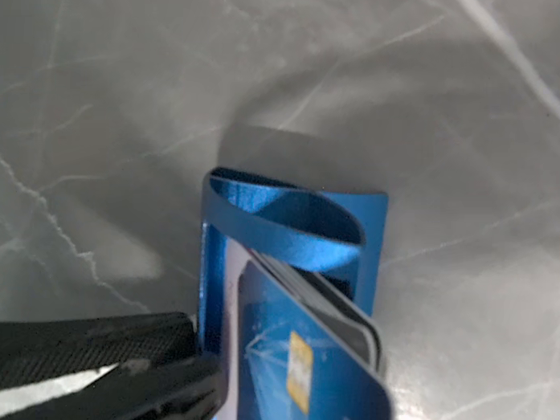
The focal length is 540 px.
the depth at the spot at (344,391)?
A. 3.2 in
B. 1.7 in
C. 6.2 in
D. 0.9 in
A.
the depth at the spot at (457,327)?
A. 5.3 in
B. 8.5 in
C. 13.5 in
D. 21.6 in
A.
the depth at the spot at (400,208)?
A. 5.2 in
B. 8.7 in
A.
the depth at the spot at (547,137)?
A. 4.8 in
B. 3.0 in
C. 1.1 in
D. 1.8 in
A.
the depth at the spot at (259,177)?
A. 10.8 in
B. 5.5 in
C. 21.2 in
B.
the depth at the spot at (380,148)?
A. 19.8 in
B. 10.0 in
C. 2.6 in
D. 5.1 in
D.
